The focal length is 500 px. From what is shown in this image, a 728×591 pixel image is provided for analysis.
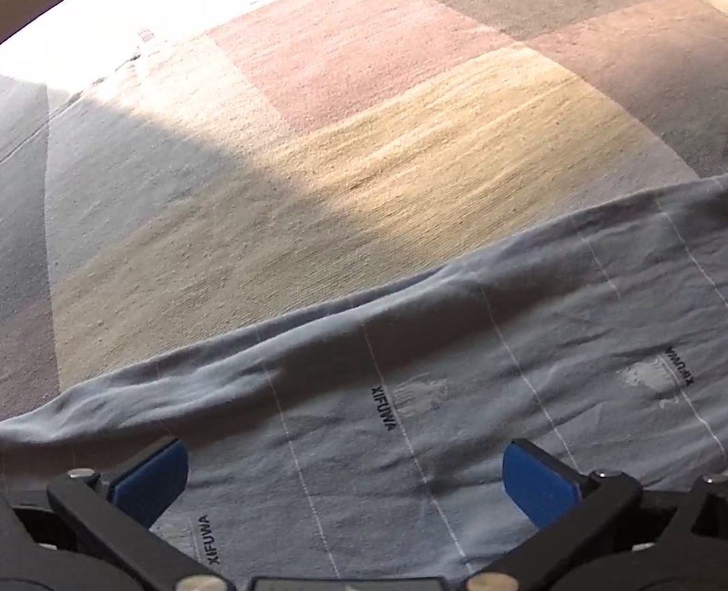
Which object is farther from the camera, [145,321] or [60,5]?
[60,5]

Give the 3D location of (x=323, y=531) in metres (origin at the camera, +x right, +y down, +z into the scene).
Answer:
(-0.014, 0.083, 0.161)

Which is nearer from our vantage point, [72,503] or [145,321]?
[72,503]

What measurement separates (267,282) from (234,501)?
0.101 metres

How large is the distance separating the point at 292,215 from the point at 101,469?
15.2cm

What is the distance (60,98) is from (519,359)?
0.496m

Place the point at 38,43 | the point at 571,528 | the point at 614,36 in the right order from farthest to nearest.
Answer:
the point at 38,43 > the point at 614,36 > the point at 571,528

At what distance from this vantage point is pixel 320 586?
0.194 ft

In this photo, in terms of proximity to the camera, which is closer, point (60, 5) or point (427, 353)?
point (427, 353)

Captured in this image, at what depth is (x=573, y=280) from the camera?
0.200 metres

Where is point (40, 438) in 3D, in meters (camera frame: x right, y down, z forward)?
(-0.152, 0.065, 0.190)

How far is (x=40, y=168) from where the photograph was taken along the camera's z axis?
33.9 centimetres

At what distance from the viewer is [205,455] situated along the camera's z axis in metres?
0.182

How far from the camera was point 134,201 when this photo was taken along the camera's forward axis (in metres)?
0.279

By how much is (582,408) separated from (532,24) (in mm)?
293

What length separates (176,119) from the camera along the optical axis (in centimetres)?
32.2

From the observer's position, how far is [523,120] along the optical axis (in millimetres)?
259

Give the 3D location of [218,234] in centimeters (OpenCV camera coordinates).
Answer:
(-7.6, -3.2, 24.9)

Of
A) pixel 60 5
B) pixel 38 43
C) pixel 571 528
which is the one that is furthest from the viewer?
pixel 60 5

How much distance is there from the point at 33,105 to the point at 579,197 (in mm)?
544

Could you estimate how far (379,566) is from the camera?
0.496ft

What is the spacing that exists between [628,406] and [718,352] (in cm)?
5.2

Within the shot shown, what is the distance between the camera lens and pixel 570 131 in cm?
24.9
